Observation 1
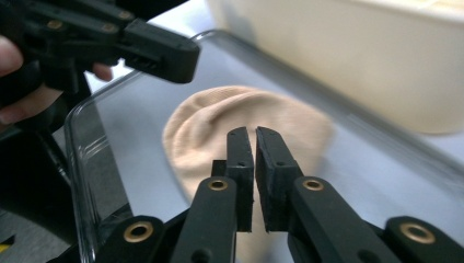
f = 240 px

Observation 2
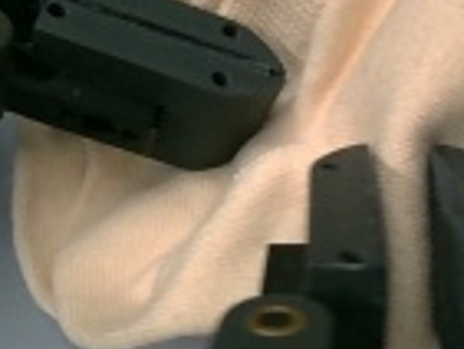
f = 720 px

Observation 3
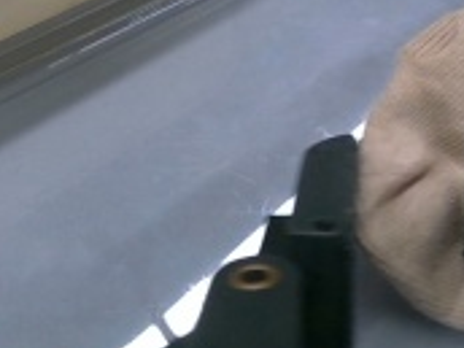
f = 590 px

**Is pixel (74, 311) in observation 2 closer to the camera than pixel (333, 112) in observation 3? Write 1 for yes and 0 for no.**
1

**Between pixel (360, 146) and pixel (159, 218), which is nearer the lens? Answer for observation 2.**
pixel (360, 146)

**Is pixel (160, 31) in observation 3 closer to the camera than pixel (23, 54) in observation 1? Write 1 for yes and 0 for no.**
0

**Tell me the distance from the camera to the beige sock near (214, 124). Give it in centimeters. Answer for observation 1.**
16 cm

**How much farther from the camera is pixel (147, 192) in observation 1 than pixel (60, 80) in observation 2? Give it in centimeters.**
5 cm

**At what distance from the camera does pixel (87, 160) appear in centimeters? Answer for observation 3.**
13 cm

